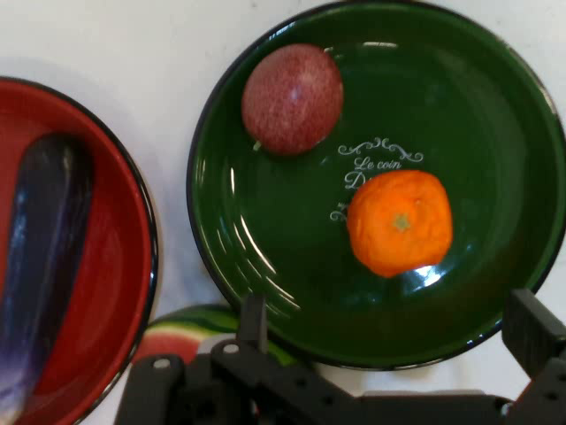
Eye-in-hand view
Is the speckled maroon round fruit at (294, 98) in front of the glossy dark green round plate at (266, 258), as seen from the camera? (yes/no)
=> Yes.
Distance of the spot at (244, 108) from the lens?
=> 12.5 inches.
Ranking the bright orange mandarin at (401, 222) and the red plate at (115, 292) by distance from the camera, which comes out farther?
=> The red plate.
